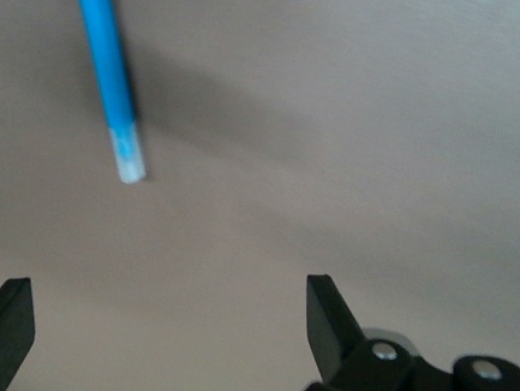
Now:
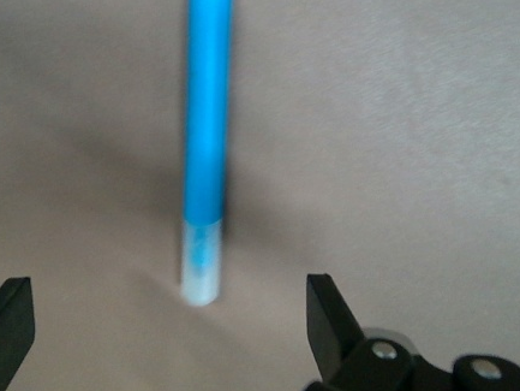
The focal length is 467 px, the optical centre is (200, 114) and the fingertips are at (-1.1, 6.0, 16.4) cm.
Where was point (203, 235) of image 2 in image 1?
[121, 135]
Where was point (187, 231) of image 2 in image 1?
[112, 133]
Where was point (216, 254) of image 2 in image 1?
[136, 142]
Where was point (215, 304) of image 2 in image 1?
[146, 180]
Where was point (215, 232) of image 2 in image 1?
[131, 128]
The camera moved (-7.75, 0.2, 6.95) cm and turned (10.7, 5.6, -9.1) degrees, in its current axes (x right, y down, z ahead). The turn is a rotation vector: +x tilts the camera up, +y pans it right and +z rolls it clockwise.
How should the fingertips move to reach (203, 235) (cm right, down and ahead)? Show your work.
In image 1: (121, 135)
Lens distortion: small
With the camera's turn undone = (121, 135) rotated by (-10.7, -5.6, 9.1) degrees = (61, 208)
Parallax in x = 61 − 203 = -142 px
Pixels from centre = 61 − 200 = -139 px
Depth = (focal length × move right − pixels from centre × move ahead) / parallax = (467 × (-7.75) − (-139) × 6.95) / (-142) = (-3619.25 − (-966.05)) / (-142) = -2653.2 / (-142) = 18.7 cm
Right of the camera = (x − centre x) × depth / focal length = (203 − 200) × 18.7 / 467 = 0.1 cm
Down from the camera = (y − centre y) × depth / focal length = (235 − 114) × 18.7 / 467 = 4.8 cm
Offset = (right, down, depth) − fingertips = (0.1, 4.8, 18.7) − (-1.1, 6.0, 16.4) = (1.2, -1.2, 2.3) cm
Between the fingers? no
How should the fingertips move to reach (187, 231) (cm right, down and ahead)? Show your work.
In image 1: (112, 133)
Lens distortion: small
With the camera's turn undone = (112, 133) rotated by (-10.7, -5.6, 9.1) degrees = (52, 205)
Parallax in x = 52 − 187 = -135 px
Pixels from centre = 52 − 200 = -148 px
Depth = (focal length × move right − pixels from centre × move ahead) / parallax = (467 × (-7.75) − (-148) × 6.95) / (-135) = (-3619.25 − (-1028.6)) / (-135) = -2590.65 / (-135) = 19.2 cm
Right of the camera = (x − centre x) × depth / focal length = (187 − 200) × 19.2 / 467 = -0.5 cm
Down from the camera = (y − centre y) × depth / focal length = (231 − 114) × 19.2 / 467 = 4.8 cm
Offset = (right, down, depth) − fingertips = (-0.5, 4.8, 19.2) − (-1.1, 6.0, 16.4) = (0.6, -1.2, 2.8) cm
Between the fingers? no
